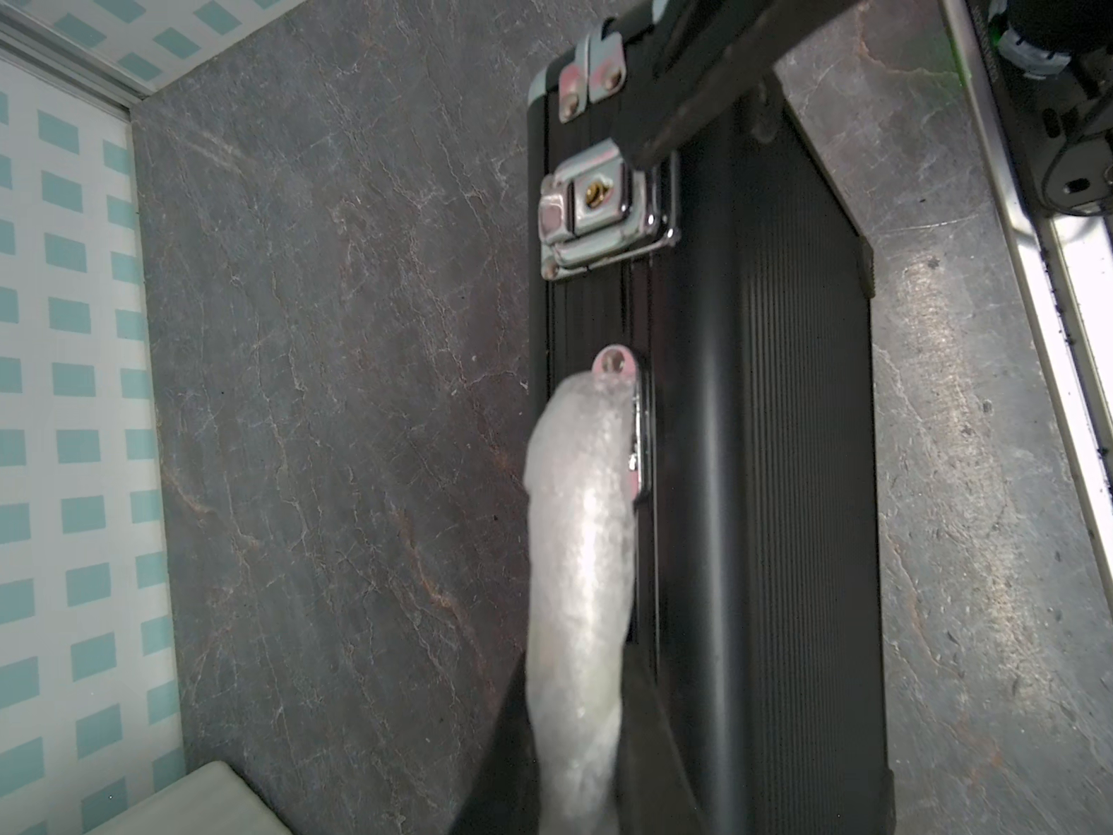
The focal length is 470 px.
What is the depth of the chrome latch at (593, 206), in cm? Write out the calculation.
True span ≈ 3.7 cm
Edges: (537, 223), (676, 181)
Apparent span = √((676 − 537)² + (223 − 181)²) = 145 px
Depth = focal length × true span / apparent span = 470 × 3.7 / 145 = 12.0 cm
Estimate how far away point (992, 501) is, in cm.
26.4
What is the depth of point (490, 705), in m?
0.349
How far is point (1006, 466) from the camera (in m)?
0.262
